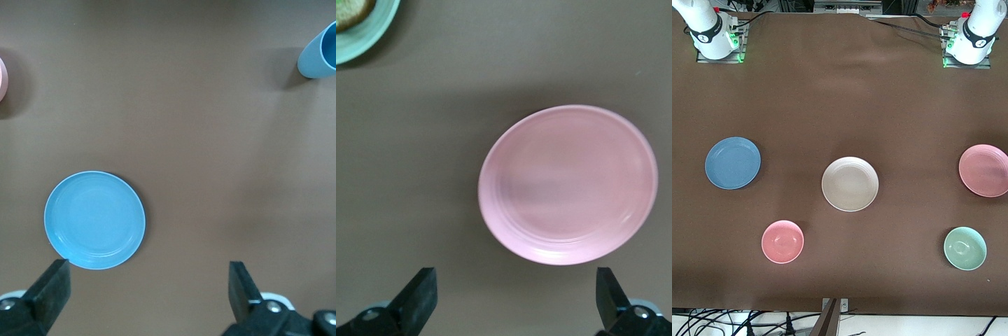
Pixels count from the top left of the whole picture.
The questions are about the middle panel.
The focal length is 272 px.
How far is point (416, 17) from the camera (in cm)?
24.9
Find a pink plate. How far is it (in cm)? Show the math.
Pixel: (568, 184)
Endpoints: (478, 185), (657, 185)
Size in pixels = 657 - 478 = 179 px
Actual size: about 19.8 cm
Depth = focal length * actual size / size in pixels = 272 * 19.8 / 179 = 30.1 cm
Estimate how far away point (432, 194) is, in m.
0.318
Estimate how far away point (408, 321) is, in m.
0.117
